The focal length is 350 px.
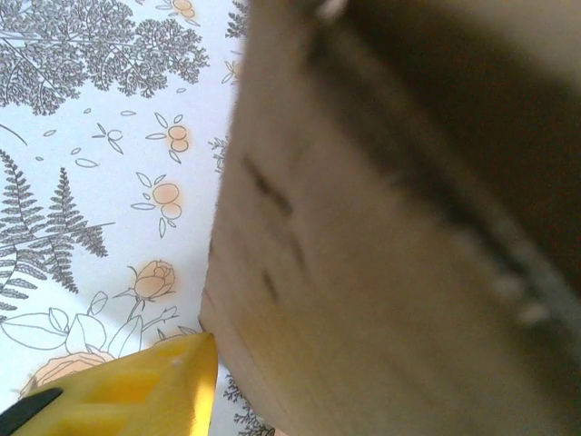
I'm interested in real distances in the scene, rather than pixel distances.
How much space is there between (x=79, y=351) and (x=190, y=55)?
0.171 meters

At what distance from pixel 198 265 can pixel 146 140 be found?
7.4 cm

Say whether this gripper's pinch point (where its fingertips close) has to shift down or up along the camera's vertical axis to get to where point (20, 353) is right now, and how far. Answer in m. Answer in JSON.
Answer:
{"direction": "down", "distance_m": 0.021}

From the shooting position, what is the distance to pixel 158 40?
21.2 cm

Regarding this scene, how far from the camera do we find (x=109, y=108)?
188 millimetres

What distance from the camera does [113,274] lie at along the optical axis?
16.2 centimetres

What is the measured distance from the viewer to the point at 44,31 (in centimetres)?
19.3

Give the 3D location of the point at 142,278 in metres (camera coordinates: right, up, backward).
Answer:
(-0.071, -0.028, -0.165)

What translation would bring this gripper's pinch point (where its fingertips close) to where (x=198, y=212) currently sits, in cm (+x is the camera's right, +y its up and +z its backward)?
(-5.1, 3.8, -9.0)

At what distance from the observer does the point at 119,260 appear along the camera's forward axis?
16.5cm

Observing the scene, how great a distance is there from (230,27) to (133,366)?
0.731ft

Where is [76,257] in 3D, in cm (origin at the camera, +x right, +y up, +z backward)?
(-9.9, -1.8, -16.0)

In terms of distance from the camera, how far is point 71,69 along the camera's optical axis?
19.0 centimetres

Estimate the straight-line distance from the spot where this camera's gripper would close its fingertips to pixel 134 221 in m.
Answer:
0.117

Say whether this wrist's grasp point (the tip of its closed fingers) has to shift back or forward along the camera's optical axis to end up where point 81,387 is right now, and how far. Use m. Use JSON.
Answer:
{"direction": "back", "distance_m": 0.028}

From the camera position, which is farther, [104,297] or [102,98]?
[102,98]

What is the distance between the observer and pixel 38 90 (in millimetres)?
181

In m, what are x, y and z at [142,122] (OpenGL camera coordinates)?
(-0.082, 0.052, -0.191)

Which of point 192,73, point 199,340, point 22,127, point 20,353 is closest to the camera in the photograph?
point 199,340

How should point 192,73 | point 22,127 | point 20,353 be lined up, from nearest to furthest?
1. point 20,353
2. point 22,127
3. point 192,73

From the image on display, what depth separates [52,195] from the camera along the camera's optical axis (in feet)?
0.543

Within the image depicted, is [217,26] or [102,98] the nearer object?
[102,98]

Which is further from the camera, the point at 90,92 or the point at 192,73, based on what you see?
the point at 192,73

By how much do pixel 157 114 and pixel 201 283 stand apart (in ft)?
0.319

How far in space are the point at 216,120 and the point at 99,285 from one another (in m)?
0.108

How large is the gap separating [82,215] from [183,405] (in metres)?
0.130

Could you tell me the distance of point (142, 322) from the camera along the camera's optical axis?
0.520ft
